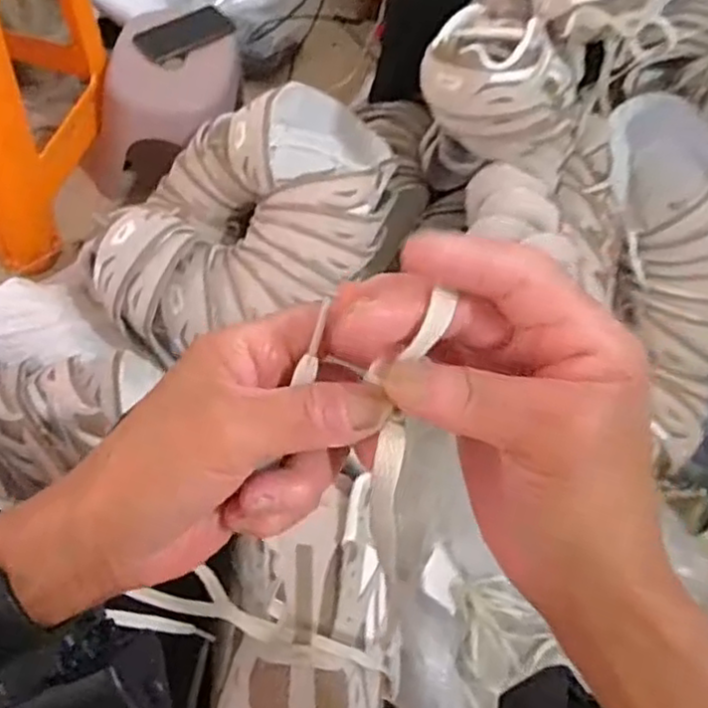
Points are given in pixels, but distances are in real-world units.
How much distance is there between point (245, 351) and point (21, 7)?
3.796 ft

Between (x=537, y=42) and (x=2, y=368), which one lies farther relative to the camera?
(x=537, y=42)

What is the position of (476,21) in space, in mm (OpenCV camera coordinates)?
(132, -385, 822)

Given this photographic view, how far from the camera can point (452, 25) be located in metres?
0.83

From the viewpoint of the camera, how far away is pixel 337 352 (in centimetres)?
23.3

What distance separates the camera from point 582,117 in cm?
97.1

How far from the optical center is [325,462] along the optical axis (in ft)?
0.75

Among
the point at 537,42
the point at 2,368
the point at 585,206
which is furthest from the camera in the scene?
the point at 585,206

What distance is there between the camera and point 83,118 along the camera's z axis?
38.12 inches

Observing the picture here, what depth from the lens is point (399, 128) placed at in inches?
42.44

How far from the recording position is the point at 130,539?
19.5 centimetres

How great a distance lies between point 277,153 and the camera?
93.4 centimetres

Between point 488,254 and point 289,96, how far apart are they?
0.81 metres

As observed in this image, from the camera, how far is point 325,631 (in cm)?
44.3

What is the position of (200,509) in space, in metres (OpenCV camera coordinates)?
(-0.048, 0.048, 0.203)

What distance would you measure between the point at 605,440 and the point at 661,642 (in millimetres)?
59

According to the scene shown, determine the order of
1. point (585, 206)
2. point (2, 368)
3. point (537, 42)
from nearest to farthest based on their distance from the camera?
point (2, 368) → point (537, 42) → point (585, 206)

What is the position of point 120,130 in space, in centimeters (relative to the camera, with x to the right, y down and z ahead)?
(-39.8, -38.0, 108.8)

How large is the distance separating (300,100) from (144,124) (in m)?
0.31

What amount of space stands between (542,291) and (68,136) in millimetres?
924

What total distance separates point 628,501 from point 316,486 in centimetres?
9.0

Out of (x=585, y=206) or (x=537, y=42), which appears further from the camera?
(x=585, y=206)
